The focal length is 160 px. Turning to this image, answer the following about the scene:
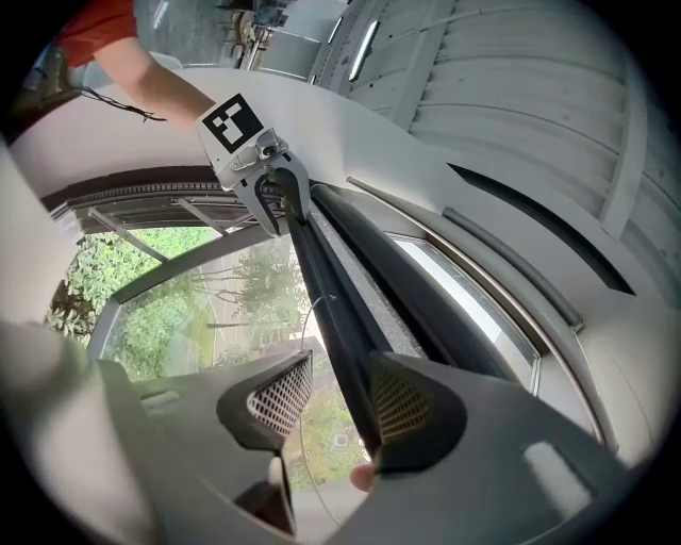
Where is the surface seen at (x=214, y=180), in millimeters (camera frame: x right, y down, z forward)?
(-282, -210, 288)

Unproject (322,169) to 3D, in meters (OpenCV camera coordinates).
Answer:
(-0.041, -0.281, 0.400)

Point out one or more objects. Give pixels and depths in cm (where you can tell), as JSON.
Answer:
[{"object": "thin cord", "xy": [303, 340]}, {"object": "bar", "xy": [334, 298], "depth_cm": 13.1}]

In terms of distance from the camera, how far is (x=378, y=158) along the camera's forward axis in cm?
42.5

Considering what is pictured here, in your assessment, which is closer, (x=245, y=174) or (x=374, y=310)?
(x=374, y=310)

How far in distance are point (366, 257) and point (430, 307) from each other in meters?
0.096

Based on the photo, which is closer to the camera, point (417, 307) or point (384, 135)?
point (417, 307)

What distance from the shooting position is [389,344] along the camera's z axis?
10.9cm

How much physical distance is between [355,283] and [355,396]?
0.087m

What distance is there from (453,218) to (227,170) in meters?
0.875

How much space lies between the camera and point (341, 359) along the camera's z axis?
0.105 m

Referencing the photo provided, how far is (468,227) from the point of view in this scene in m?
0.614

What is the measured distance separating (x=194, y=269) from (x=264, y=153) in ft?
1.313

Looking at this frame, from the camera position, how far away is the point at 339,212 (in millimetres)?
244

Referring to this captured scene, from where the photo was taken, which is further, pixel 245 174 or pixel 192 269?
pixel 192 269

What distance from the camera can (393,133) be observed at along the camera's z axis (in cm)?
38.2

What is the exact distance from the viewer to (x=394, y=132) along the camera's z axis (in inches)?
14.95

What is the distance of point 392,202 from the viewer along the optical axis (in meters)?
0.304
